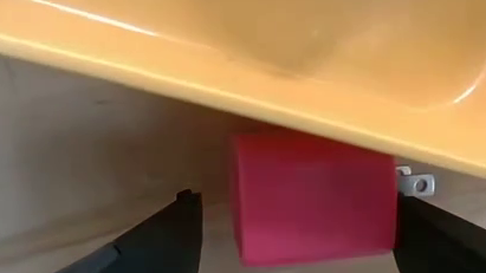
**Question:** If this photo were rotated 180 degrees, which side would the small pink block located at (316,213) be on, right or left?
A. right
B. left
**Answer:** B

**Question:** If the camera turned toward the small pink block located at (316,213) and badly overshot, from which edge of the view would the small pink block located at (316,213) leave, left or right?
A. right
B. left
**Answer:** B

